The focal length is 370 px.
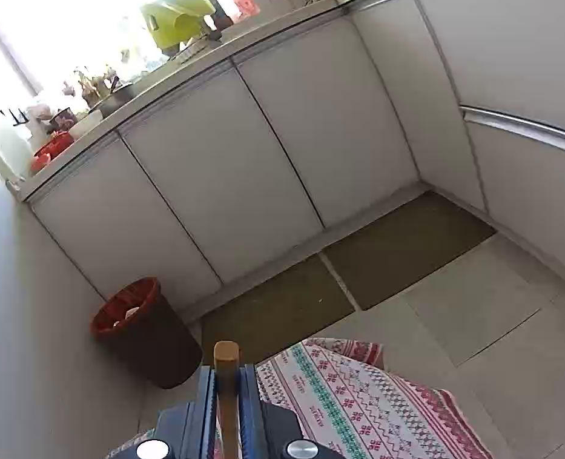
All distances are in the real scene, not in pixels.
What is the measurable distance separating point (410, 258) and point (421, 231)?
0.14 meters

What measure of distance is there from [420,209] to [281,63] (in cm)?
67.5

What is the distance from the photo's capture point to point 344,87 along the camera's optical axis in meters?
1.11

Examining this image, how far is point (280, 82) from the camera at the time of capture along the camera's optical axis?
106.9 cm

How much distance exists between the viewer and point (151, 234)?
115.3 centimetres

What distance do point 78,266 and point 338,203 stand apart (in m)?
0.92

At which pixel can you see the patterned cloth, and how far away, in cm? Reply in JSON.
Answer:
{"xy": [386, 432], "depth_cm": 40.9}

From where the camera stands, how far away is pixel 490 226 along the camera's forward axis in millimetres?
1019

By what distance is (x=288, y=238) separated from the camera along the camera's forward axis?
126.9cm

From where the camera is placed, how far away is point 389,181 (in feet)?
4.16

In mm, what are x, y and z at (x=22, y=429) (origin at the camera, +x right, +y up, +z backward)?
(-535, -404, -553)

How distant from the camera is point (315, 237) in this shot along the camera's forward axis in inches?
50.96

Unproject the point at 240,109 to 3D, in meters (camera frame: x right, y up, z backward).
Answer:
(-0.115, 0.362, -1.074)

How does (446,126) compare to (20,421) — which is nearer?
(20,421)

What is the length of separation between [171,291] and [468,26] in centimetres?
118.3

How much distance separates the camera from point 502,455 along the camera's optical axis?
494 millimetres

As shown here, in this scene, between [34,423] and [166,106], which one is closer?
[34,423]

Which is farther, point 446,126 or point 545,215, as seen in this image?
point 446,126
